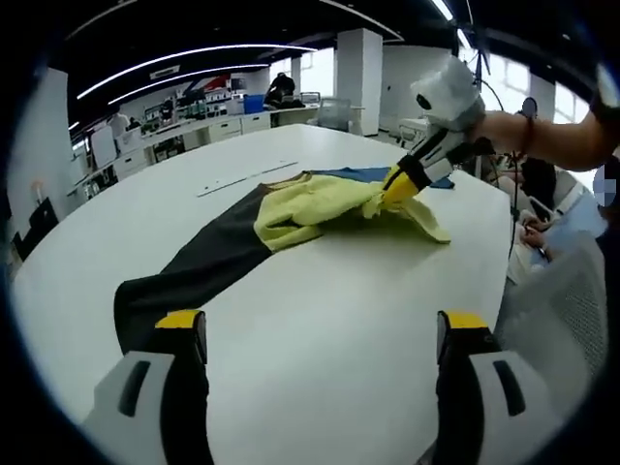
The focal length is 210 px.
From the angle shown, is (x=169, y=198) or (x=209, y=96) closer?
(x=169, y=198)

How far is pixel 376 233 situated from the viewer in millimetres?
302

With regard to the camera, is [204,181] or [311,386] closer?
[311,386]

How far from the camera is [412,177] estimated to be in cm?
21.6

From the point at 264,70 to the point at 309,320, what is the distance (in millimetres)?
7765

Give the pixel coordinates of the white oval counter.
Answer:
(320, 358)

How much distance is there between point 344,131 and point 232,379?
2.895 metres

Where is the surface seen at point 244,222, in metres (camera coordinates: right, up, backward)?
(-0.122, 0.011, -0.319)

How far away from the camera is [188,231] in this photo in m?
0.305

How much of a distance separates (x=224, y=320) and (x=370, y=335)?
15.1cm

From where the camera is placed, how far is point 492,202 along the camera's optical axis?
40.9 cm

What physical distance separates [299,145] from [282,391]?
0.728 metres

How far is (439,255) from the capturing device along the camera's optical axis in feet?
0.859

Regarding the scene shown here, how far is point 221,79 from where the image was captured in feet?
15.095

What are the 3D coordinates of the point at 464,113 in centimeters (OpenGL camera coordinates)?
(15.2, 12.1, -14.9)

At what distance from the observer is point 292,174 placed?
1.589 ft

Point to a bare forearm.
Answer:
(542, 136)

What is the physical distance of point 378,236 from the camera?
296 millimetres

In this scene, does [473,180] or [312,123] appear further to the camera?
[312,123]
